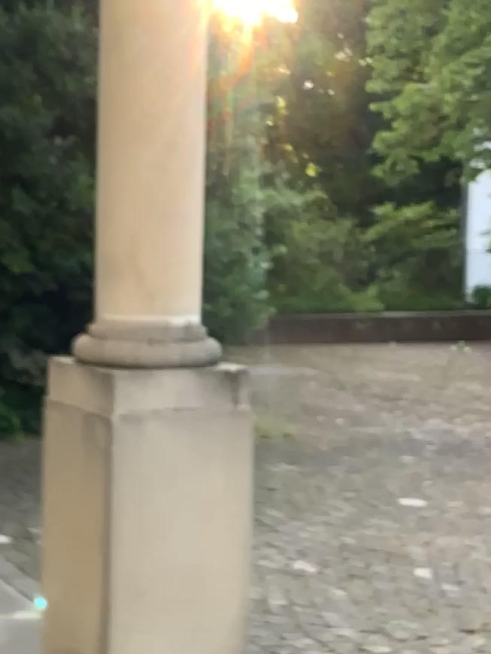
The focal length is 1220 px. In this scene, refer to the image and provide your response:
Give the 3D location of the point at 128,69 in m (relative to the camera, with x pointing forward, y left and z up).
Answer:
(2.99, 0.29, 0.64)

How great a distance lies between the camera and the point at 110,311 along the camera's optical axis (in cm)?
308

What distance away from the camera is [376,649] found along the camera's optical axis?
4.12m

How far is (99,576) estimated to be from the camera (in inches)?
118

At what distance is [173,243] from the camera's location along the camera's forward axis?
10.1 feet

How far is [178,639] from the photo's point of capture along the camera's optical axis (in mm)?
3096

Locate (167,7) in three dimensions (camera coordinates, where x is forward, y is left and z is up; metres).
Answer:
(2.99, 0.19, 0.79)

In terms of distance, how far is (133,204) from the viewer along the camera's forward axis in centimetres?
302

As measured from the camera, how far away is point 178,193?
3052 millimetres

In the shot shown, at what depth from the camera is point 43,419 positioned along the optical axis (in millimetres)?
3129

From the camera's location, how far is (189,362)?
10.0ft
